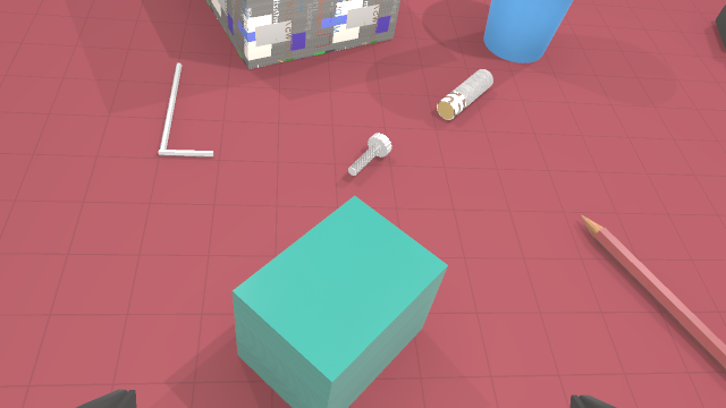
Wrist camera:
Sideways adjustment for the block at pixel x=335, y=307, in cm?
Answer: left: 0.8 cm
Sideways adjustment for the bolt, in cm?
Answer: right: 1.1 cm
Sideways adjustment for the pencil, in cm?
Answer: right: 15.9 cm
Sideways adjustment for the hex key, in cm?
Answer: left: 11.2 cm
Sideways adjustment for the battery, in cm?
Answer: right: 7.1 cm
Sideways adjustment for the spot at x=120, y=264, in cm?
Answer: left: 11.6 cm
